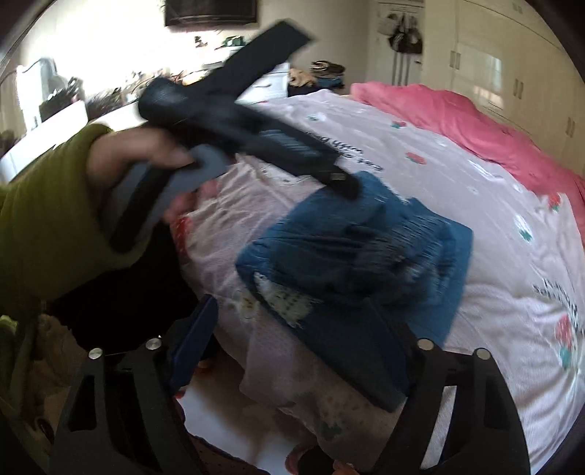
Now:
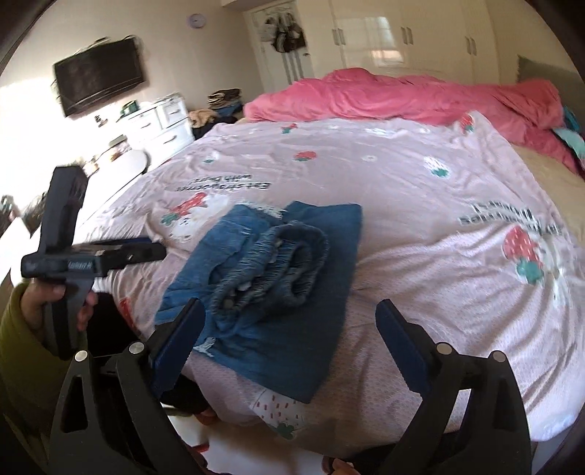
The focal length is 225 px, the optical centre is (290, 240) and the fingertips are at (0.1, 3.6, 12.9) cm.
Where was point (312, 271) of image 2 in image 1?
[444, 276]
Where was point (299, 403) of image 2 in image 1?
[376, 410]
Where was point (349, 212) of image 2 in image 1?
[467, 235]
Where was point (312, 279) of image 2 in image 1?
[446, 285]
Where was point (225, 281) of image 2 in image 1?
[380, 244]
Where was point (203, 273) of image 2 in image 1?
[333, 227]
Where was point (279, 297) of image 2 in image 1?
[423, 288]
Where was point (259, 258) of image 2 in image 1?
[418, 239]
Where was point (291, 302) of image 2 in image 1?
[432, 298]
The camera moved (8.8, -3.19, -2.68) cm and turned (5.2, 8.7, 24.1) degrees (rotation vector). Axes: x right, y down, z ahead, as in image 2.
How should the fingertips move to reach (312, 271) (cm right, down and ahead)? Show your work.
Match in image 1: (444, 276)
Lens distortion: too large to triangulate
Depth by eye ≈ 21.0 cm
Right of the camera = (x − centre x) × depth / focal length = (312 − 290) × 21.0 / 225 = 2.1 cm
Down from the camera = (y − centre y) × depth / focal length = (271 − 240) × 21.0 / 225 = 2.9 cm
Offset = (right, down, depth) − fingertips = (2.1, 2.9, 21.0) − (0.1, 3.6, 12.9) = (2.0, -0.7, 8.1) cm
Between the fingers? no
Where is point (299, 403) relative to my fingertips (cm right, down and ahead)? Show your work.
Match in image 1: (376, 410)
Lens distortion: too large to triangulate
Depth by eye ≈ 15.0 cm
Right of the camera ≈ 0.7 cm
Down from the camera ≈ 13.6 cm
Offset = (right, down, depth) − fingertips = (0.7, 13.6, 15.0) − (0.1, 3.6, 12.9) = (0.6, 10.0, 2.1) cm
Between the fingers? no
